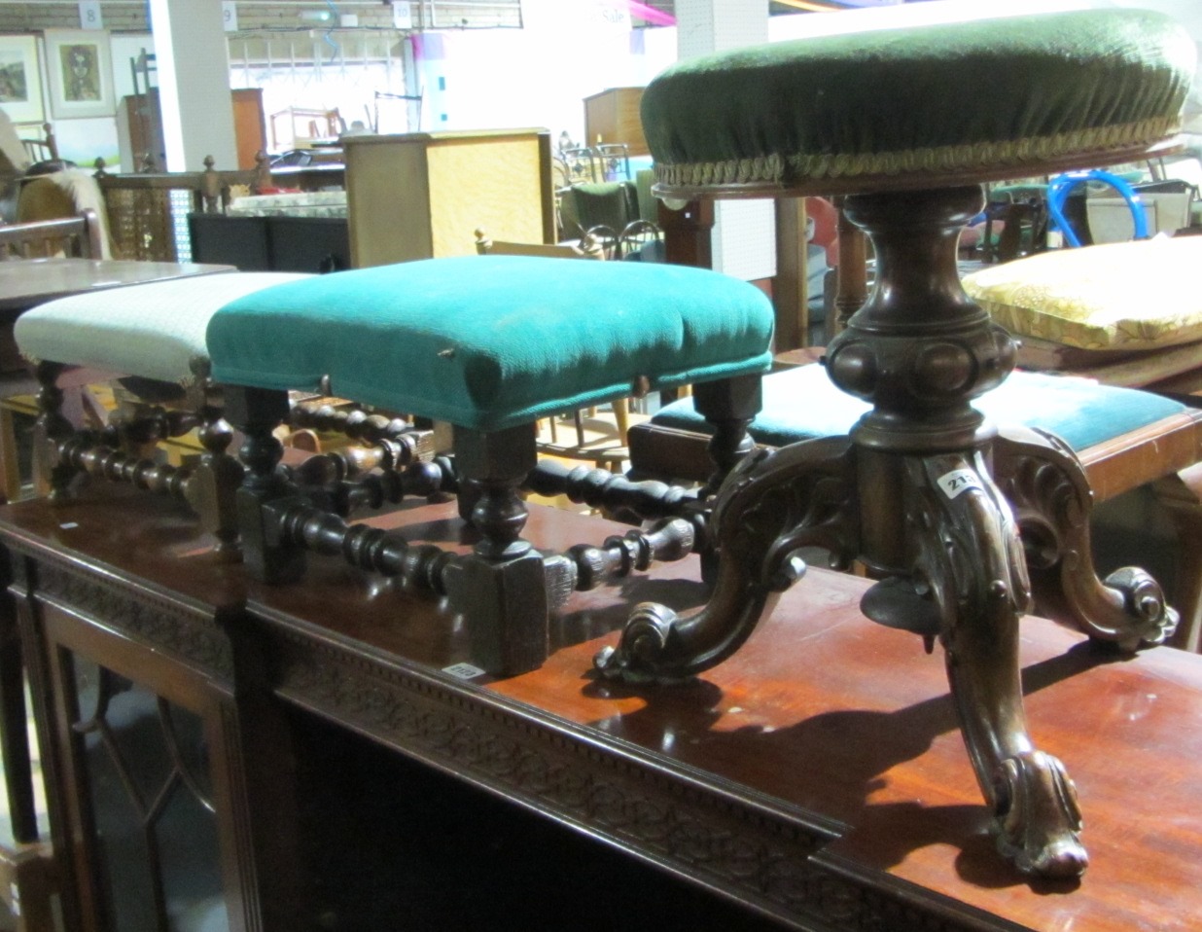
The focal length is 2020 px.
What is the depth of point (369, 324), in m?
1.663
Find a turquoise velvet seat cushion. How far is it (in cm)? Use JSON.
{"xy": [495, 334], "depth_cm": 155.8}
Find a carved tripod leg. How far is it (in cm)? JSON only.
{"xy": [988, 655], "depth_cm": 142.1}
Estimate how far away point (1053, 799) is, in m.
1.334
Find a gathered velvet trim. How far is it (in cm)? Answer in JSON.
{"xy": [918, 158], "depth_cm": 132.5}
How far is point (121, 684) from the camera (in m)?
2.181
